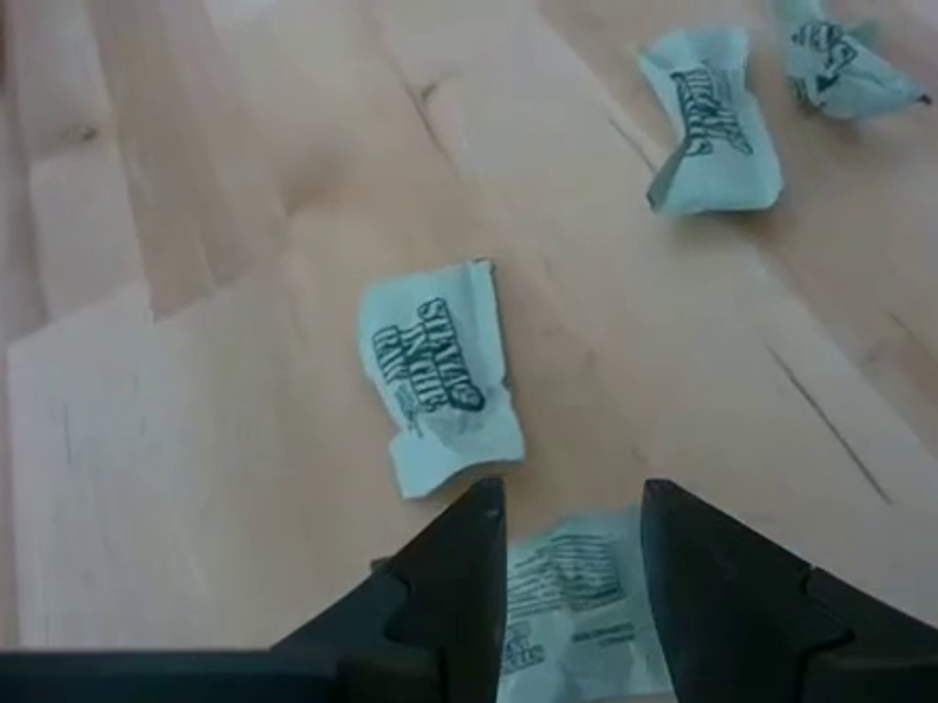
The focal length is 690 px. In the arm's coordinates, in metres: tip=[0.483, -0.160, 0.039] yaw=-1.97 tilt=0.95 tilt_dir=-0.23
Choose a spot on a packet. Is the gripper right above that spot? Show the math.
Packet: pixel (569, 616)
Going straight down, the gripper lands at: (588, 537)
Offset right in the picture ≈ -0.003 m
Offset up in the picture ≈ -0.012 m
Picture right, in the arm's axes = (cos(yaw), sin(yaw)) = (cos(-1.97), sin(-1.97)) = (-0.389, -0.921)
Picture up, in the arm's axes = (-sin(yaw), cos(yaw)) = (0.921, -0.389)
Move = offset right · picture right + offset up · picture up = -0.003 · (-0.389, -0.921) + (-0.012) · (0.921, -0.389) = (-0.010, 0.007) m
New position = tip + move = (0.483, -0.160) + (-0.010, 0.007) = (0.473, -0.153) m
Distance to move = √((-0.010)² + 0.007²) = 0.012 m
Lined up (within 0.02 m)? 0.012 < 0.02, so yes
